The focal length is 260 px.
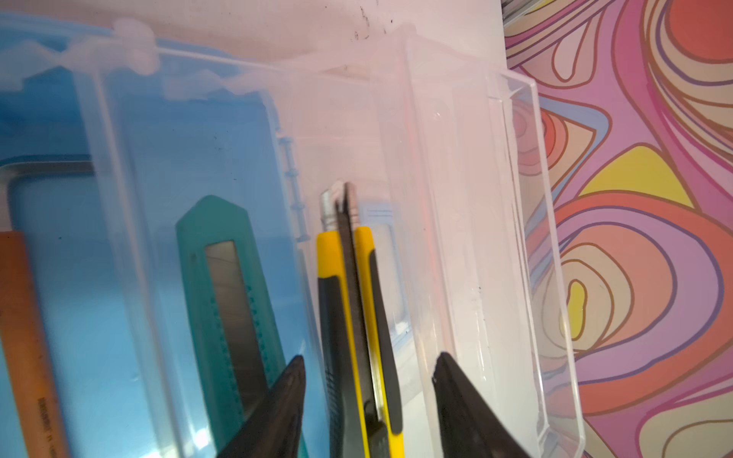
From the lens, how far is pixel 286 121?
0.20m

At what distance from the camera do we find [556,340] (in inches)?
17.65

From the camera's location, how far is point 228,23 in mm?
179

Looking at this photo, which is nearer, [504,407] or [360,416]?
[360,416]

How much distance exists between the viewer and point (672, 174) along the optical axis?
336mm

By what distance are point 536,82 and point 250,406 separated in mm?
592

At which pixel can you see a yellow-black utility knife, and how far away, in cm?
(357, 297), 12.7 cm

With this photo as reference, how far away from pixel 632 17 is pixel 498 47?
171mm

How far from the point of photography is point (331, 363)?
11.8 cm

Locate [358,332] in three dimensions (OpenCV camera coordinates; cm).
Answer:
(-0.6, 4.9, 12.5)

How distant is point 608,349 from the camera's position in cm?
39.3

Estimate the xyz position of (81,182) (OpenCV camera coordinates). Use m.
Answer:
(-0.146, -0.020, 0.130)

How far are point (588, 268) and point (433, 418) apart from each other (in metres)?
0.34

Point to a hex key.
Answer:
(39, 170)

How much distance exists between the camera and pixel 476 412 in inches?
2.62

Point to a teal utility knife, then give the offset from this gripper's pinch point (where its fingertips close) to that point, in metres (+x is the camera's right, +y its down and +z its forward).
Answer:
(226, 278), offset (-0.053, -0.032, 0.002)

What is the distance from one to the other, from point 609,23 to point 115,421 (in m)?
0.67

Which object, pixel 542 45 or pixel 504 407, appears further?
pixel 542 45

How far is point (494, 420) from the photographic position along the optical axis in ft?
0.21

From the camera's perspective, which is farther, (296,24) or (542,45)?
(542,45)
